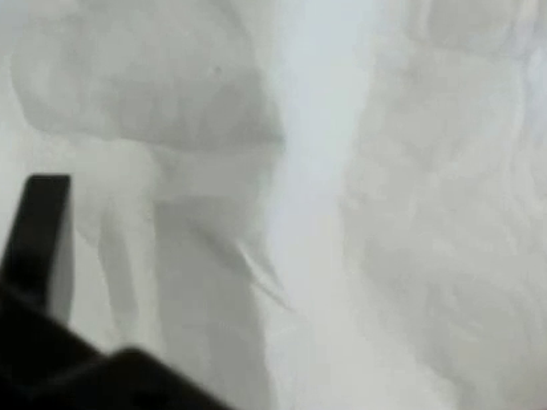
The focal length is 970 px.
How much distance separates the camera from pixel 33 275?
121 millimetres

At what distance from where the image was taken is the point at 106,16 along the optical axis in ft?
0.801

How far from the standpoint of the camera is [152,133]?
256mm

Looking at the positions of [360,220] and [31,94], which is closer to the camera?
[31,94]

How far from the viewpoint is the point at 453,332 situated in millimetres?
300

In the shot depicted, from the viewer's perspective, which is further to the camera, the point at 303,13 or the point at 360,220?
the point at 360,220

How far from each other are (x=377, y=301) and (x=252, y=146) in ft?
0.216

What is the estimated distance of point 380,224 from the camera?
0.930 ft

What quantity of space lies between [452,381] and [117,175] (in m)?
0.120

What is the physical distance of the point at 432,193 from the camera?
11.15 inches

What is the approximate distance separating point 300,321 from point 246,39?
0.082 m

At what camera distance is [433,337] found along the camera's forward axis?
0.983 feet

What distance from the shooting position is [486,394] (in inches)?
12.19

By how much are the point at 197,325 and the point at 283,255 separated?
0.031m

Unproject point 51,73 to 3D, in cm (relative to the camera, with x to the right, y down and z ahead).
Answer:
(-5.8, -3.4, 24.8)

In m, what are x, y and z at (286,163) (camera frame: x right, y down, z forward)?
(0.003, -0.011, 0.258)

